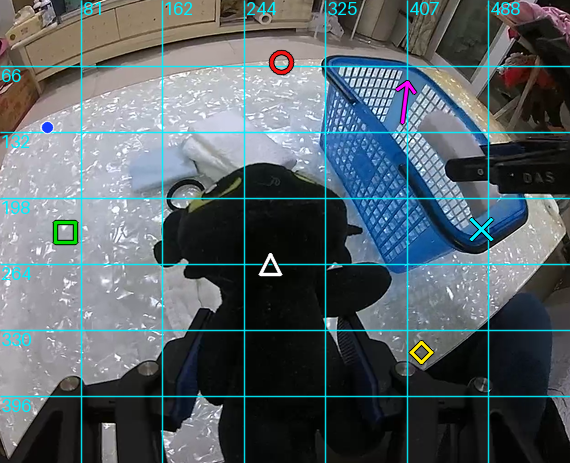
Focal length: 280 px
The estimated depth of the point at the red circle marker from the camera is 20 inches.
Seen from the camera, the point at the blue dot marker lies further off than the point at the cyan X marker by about 5 inches.
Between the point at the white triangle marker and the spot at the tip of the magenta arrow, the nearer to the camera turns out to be the point at the white triangle marker.
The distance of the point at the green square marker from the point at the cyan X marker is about 18 inches.
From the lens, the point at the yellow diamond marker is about 11 inches away.
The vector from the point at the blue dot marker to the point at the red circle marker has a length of 19 inches.
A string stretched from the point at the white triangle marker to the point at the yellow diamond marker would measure 11 inches.
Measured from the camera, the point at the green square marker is 11 inches away.
